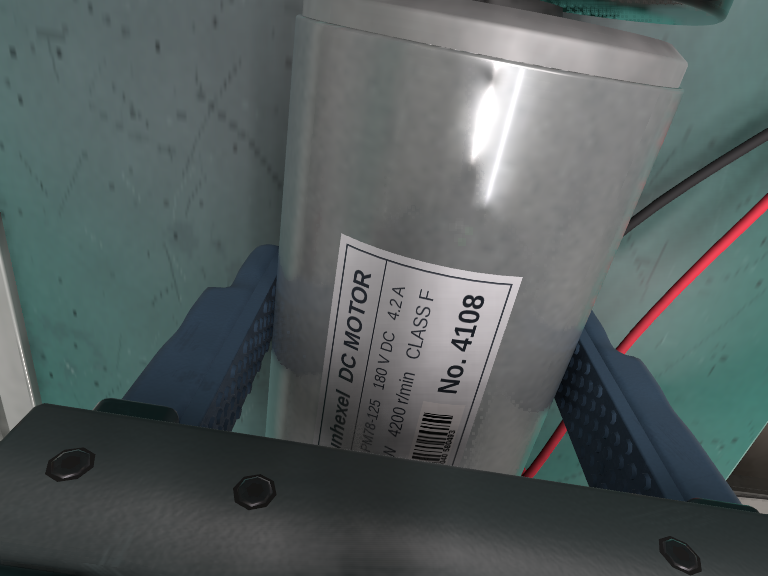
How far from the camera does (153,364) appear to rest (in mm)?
92

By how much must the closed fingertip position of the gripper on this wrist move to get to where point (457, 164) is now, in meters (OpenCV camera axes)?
(0.001, -0.023, -0.075)

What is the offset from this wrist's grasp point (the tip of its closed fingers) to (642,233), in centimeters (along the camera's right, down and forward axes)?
(7.7, -2.2, 1.7)

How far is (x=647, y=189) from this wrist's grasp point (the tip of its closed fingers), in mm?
84

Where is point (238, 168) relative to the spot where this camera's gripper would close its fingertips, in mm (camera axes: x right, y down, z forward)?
(-60, -45, 20)

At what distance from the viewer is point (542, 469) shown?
0.736 ft

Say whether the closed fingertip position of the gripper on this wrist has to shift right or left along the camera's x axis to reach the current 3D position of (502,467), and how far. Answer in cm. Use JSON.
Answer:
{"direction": "right", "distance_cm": 1.8}

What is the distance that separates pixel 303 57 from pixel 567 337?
0.075m

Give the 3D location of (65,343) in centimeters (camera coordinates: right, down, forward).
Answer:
(-13.8, 2.4, 21.6)

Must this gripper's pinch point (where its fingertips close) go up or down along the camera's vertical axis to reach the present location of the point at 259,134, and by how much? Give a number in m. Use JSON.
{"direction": "up", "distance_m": 0.054}

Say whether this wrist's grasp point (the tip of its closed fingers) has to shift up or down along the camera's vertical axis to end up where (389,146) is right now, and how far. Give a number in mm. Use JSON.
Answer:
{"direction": "up", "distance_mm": 26}

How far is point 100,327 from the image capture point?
210 millimetres

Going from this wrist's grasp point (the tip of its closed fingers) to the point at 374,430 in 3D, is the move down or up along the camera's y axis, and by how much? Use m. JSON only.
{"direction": "down", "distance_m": 0.027}

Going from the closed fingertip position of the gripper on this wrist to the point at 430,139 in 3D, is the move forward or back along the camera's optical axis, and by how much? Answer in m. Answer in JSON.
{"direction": "back", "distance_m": 0.075}

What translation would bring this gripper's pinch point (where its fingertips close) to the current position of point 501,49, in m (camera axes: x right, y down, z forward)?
(0.006, -0.037, -0.082)

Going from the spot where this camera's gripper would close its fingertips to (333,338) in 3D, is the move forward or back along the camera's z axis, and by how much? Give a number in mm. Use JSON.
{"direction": "back", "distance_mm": 52}

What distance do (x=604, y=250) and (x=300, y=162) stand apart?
0.060 metres

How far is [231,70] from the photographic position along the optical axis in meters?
0.157

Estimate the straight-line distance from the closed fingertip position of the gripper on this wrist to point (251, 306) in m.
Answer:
0.055

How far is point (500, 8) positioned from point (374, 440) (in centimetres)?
8.3
